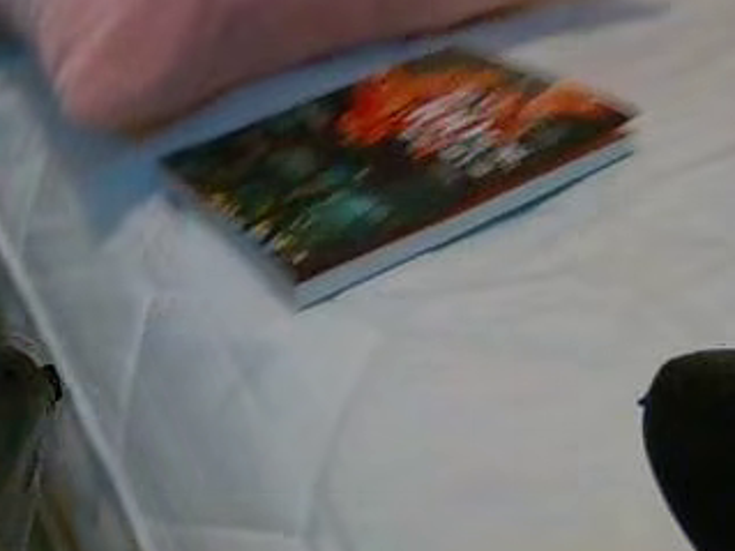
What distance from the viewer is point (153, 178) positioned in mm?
510

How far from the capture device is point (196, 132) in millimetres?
517

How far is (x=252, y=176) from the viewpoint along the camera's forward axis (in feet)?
1.54

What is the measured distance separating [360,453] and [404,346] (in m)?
0.06

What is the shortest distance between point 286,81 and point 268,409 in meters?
0.25

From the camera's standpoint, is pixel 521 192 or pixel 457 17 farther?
pixel 457 17

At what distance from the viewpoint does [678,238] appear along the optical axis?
16.83 inches

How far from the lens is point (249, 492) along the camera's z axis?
34.9 centimetres

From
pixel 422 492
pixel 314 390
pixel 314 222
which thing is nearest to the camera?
pixel 422 492

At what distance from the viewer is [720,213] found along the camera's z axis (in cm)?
44.4

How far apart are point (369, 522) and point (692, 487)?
0.746 ft

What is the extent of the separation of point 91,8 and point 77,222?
121 mm

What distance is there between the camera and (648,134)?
1.678 ft

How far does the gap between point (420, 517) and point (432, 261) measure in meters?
0.14

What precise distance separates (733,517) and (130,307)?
39.1 centimetres

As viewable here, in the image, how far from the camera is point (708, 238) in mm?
426

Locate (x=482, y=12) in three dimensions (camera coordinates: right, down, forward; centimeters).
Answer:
(7.2, -16.7, 61.0)

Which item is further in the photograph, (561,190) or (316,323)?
(561,190)

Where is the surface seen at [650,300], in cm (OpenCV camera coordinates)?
(11.4, 1.1, 39.0)

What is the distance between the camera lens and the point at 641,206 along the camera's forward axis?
0.45 meters

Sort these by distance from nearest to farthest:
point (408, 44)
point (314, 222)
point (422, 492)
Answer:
point (422, 492) → point (314, 222) → point (408, 44)

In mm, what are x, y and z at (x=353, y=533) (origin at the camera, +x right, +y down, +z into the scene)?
(-5, 87, 314)

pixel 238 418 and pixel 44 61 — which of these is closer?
pixel 238 418
